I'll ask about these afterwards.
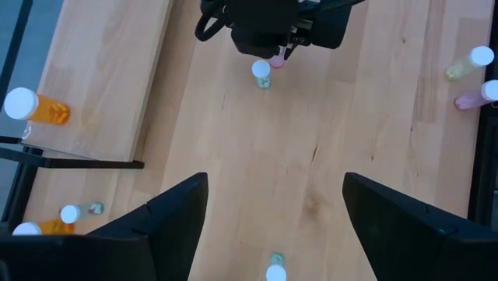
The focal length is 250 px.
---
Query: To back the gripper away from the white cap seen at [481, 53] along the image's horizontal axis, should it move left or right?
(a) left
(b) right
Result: a
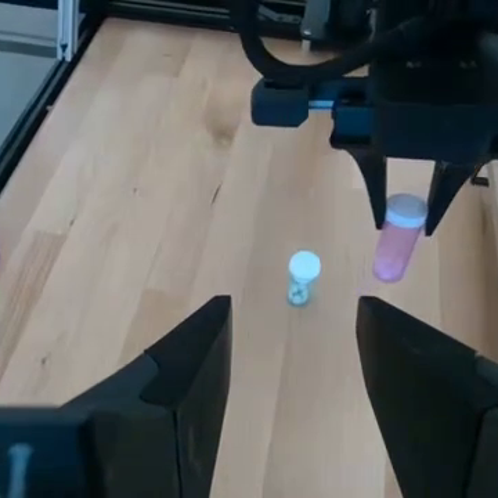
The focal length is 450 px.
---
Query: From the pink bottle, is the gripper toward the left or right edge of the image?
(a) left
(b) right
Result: a
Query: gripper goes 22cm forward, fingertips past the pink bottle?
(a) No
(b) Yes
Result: b
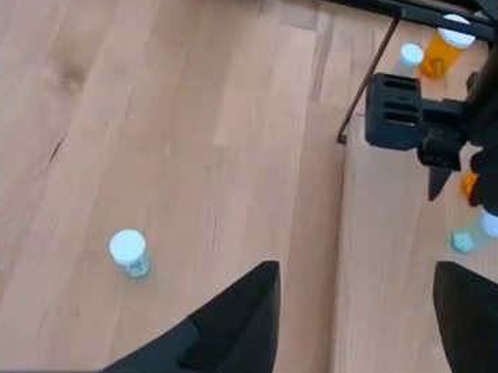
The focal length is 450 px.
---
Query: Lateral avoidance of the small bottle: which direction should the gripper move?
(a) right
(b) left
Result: b
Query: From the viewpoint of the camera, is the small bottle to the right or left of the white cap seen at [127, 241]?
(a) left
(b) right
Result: b
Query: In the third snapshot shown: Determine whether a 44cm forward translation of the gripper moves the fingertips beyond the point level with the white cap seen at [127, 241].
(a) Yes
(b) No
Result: a
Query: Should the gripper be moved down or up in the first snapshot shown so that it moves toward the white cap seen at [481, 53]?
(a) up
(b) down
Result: a
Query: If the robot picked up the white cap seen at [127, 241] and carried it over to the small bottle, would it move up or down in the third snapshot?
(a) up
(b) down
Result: a
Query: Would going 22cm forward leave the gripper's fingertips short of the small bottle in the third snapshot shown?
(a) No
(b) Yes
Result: b
